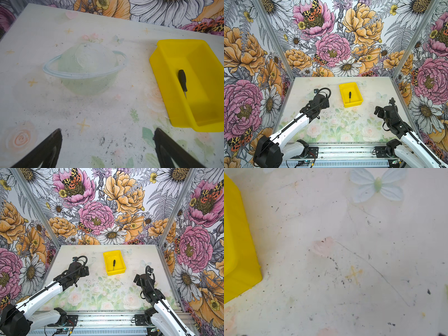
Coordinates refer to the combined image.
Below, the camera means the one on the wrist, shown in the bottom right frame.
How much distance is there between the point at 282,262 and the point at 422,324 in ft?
0.688

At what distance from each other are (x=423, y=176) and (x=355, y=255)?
0.559 feet

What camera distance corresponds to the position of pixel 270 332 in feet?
0.844

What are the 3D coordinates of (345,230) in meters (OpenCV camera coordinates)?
(0.015, -0.033, 0.290)

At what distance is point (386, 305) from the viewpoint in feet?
0.768

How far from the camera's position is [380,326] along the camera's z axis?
0.746 ft

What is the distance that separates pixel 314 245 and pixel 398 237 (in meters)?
0.127

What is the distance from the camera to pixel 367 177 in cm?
32.2

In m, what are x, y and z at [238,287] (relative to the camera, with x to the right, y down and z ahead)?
(-0.137, 0.046, 0.272)

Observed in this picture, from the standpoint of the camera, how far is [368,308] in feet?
0.781

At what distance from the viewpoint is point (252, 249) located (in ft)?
0.990

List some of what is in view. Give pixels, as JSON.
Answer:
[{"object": "bin", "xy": [242, 242]}]

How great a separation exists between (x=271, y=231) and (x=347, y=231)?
0.440 ft

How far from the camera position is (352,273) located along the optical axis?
26.0 cm

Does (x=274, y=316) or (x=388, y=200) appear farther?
(x=388, y=200)

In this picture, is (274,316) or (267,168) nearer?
(274,316)

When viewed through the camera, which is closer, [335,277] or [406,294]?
[406,294]

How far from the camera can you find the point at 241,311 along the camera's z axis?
280 millimetres
